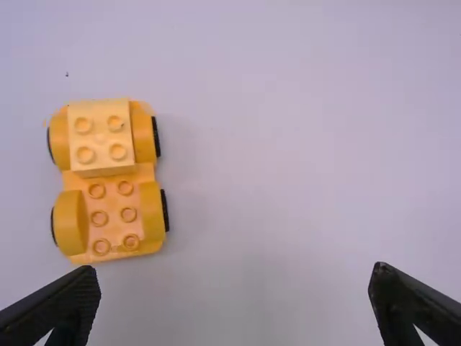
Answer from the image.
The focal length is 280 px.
To line up with the light yellow block @ 101,137, the gripper must shift left.
Seen from the hand camera, aiming at the light yellow block @ 101,137 calls for a shift up.
Depth-wise, along the approach, the light yellow block @ 101,137 lies in front of the fingers by 7.3 centimetres.
